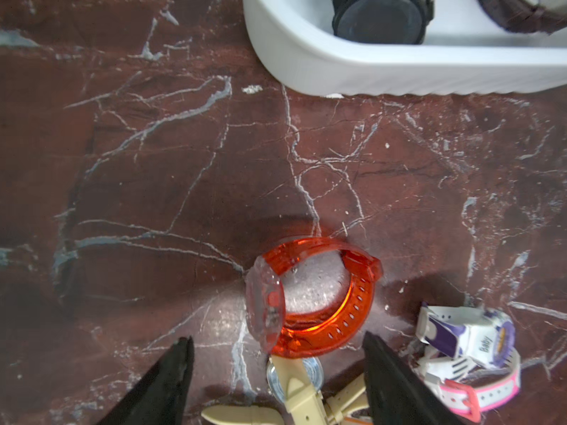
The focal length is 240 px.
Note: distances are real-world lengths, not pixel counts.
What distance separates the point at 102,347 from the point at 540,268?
31.1 cm

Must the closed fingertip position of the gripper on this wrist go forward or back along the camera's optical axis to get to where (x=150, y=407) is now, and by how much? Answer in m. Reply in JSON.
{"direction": "back", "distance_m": 0.032}

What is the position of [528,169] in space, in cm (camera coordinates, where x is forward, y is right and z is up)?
(18.1, 18.2, 3.0)

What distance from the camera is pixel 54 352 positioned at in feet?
0.43

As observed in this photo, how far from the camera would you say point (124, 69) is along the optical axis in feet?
0.42

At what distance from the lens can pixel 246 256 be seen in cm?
14.7

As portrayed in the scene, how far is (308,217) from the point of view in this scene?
0.500ft

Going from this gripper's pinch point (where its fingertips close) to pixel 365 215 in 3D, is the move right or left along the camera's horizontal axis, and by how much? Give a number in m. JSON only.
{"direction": "right", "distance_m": 0.056}

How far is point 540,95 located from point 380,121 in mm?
129

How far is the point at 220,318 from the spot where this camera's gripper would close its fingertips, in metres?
0.06

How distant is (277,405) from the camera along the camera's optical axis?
0.518 ft

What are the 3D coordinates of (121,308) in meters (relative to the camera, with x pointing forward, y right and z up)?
(0.135, -0.094, -0.052)

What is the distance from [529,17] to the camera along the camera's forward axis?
0.500ft

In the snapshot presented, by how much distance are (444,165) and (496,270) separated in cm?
8.7

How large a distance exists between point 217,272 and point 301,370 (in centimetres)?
7.3

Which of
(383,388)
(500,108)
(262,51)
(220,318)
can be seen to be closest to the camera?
(383,388)

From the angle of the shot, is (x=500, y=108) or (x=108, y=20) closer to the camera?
(x=108, y=20)

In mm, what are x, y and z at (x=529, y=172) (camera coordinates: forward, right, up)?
(181, 183, 28)

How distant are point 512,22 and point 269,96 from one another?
165 mm

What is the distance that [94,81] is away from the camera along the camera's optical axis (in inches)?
4.90

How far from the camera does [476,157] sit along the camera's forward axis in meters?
0.17

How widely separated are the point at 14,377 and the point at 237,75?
0.20m

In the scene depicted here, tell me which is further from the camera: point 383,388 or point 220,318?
point 220,318

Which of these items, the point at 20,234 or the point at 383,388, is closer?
the point at 383,388

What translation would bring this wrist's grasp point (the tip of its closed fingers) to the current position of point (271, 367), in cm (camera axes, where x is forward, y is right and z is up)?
(5.2, -0.5, -4.0)

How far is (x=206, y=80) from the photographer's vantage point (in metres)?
0.14

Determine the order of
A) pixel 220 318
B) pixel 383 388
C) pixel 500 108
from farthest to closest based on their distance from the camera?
pixel 500 108, pixel 220 318, pixel 383 388
